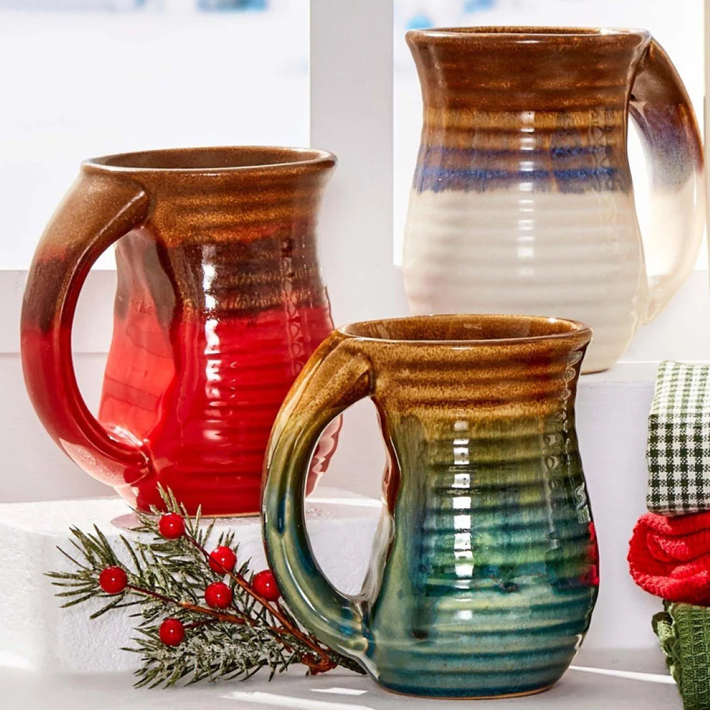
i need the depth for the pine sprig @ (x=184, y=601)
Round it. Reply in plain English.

Looking through the camera, the pine sprig @ (x=184, y=601) is about 0.75m away.

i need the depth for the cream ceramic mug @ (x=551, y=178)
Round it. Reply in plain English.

The photo places the cream ceramic mug @ (x=551, y=178) at a depth of 0.79m.

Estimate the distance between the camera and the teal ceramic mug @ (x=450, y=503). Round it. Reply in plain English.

The teal ceramic mug @ (x=450, y=503) appears at a camera distance of 0.70m.

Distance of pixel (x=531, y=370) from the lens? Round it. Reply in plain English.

In camera coordinates, pixel (x=531, y=370) has a depth of 0.70m.

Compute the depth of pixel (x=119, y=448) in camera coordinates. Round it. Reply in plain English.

The camera sees pixel (x=119, y=448) at a depth of 0.79m.

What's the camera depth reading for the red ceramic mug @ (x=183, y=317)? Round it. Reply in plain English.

The camera is separated from the red ceramic mug @ (x=183, y=317) by 0.78m.

